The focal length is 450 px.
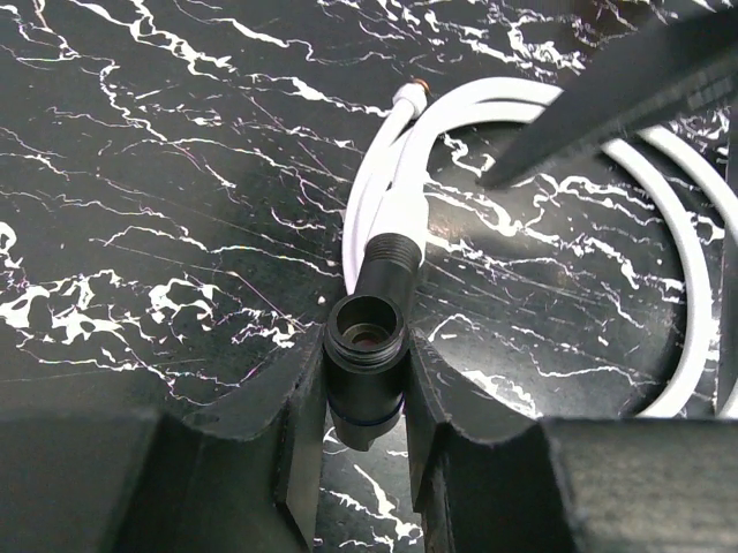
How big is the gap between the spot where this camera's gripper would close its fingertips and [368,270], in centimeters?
2.3

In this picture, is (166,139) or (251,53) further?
(251,53)

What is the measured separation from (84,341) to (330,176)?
0.635 feet

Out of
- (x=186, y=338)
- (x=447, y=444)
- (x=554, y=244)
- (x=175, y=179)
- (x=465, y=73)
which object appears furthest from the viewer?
(x=465, y=73)

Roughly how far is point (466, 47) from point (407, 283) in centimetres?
32.2

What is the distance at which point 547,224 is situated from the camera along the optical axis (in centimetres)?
34.4

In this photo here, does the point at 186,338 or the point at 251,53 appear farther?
the point at 251,53

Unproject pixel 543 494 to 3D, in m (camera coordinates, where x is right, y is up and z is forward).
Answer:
(0.015, -0.018, 0.038)

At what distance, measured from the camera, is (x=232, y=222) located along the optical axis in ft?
1.015

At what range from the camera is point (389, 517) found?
0.266m

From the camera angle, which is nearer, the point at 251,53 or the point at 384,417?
the point at 384,417

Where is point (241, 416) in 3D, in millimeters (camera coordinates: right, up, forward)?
(-22, -24, 78)

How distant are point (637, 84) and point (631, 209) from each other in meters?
0.268

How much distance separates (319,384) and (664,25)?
0.151 meters

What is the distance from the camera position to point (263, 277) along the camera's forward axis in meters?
0.301

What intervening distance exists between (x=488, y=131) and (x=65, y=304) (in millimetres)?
327

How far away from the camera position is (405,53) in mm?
376

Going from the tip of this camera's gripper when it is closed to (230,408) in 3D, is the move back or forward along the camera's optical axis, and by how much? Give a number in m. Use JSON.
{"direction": "back", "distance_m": 0.066}

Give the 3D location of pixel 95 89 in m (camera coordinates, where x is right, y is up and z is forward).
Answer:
(-0.202, 0.141, 0.326)

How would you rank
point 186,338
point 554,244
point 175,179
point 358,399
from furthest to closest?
1. point 554,244
2. point 175,179
3. point 186,338
4. point 358,399

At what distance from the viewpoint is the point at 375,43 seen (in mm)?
375

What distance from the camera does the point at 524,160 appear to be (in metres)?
0.140

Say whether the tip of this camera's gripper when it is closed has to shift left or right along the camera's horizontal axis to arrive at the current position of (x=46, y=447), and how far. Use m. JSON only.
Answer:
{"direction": "left", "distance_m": 0.022}

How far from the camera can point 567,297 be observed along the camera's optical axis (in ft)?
1.074

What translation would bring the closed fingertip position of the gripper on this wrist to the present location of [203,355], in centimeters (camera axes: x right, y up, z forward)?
(-10.2, -2.7, 13.1)

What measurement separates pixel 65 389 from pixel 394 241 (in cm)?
23.1

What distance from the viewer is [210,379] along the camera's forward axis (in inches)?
10.88
